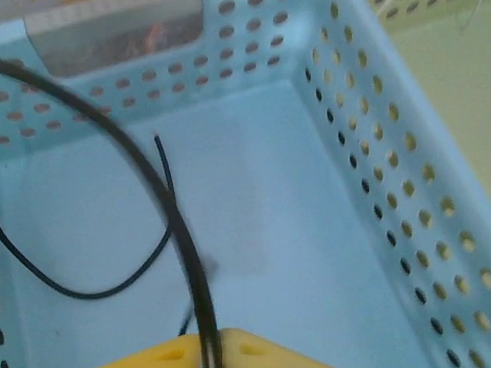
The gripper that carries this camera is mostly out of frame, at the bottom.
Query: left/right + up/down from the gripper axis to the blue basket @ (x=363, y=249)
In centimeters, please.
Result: 8.3 centimetres right / 4.6 centimetres down.
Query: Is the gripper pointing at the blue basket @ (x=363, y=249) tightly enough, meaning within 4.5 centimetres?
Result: Nope.
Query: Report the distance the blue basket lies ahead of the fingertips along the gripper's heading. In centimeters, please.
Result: 11.7 centimetres.
